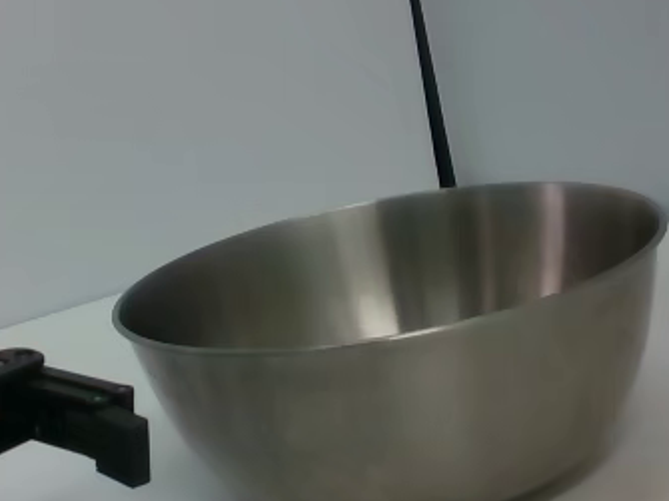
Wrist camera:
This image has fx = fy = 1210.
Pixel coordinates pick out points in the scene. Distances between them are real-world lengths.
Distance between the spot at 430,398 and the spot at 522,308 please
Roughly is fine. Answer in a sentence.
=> distance from the spot at 430,398 to the spot at 522,308 is roughly 4cm
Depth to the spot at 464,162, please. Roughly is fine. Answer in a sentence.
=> The camera depth at the spot at 464,162 is 102cm.
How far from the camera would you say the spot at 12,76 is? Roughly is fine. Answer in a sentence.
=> From the lens, the spot at 12,76 is about 86cm away.
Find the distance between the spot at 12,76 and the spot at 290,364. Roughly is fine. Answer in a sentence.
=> A straight line from the spot at 12,76 to the spot at 290,364 would be 52cm long.
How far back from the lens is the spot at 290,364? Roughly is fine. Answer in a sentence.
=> The distance between the lens and the spot at 290,364 is 41cm.
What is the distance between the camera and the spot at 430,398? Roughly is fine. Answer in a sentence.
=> The z-distance from the camera to the spot at 430,398 is 41cm.
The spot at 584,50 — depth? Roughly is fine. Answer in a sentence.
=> The range from the camera to the spot at 584,50 is 83cm.
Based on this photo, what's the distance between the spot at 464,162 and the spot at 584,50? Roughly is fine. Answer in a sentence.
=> In the real scene, the spot at 464,162 and the spot at 584,50 are separated by 20cm, point to point.
